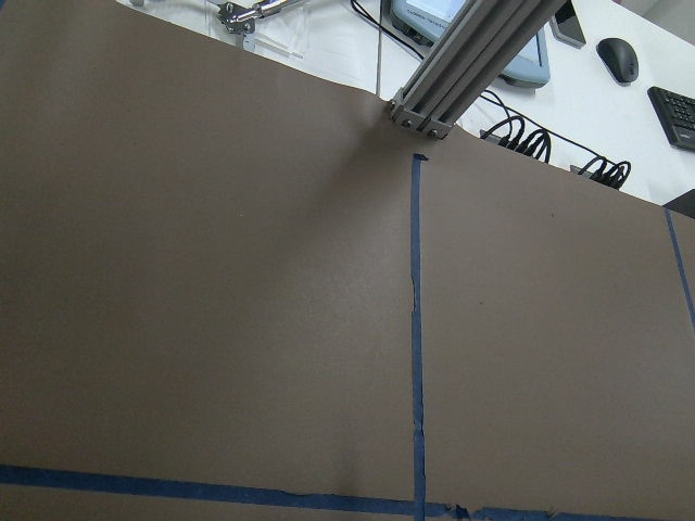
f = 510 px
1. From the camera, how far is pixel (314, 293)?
42.7 centimetres from the camera.
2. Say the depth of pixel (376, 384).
It's about 41.6 centimetres away.
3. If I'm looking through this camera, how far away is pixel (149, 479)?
It's 32.4 centimetres away.
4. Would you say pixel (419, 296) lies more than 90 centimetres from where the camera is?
no
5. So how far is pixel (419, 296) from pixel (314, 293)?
The distance is about 10.5 centimetres.
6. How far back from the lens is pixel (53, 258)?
It's roughly 35.5 centimetres from the lens.
